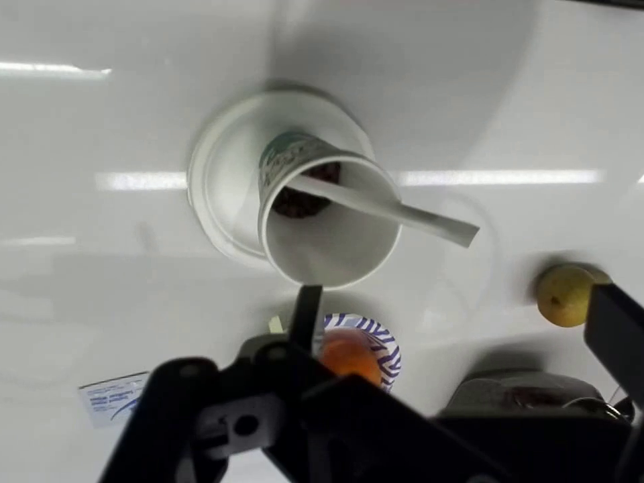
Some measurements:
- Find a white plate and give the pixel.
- (221,175)
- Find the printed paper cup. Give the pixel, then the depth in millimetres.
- (335,251), 338 millimetres
